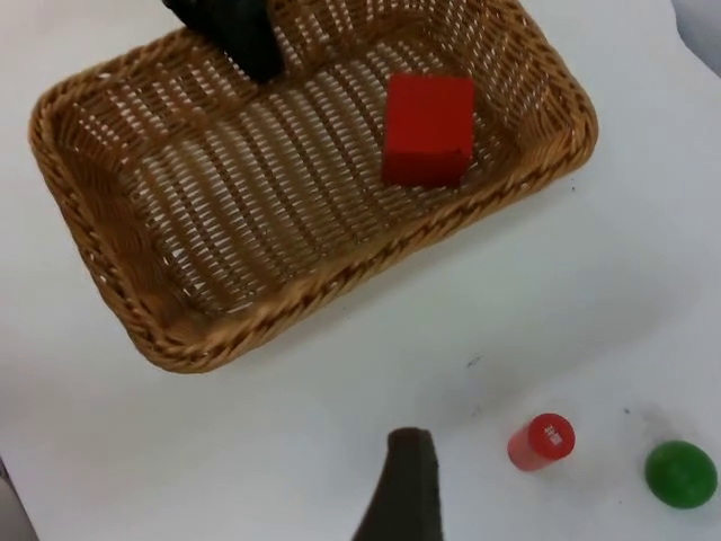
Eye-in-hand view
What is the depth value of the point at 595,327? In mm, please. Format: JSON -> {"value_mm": 523}
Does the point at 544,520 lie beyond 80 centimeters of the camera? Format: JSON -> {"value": false}
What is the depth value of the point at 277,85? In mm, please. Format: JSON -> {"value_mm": 555}
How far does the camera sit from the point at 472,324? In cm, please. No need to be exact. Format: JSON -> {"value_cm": 52}
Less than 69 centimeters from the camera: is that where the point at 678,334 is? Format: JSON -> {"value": true}
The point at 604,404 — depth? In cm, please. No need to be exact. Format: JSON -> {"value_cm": 50}
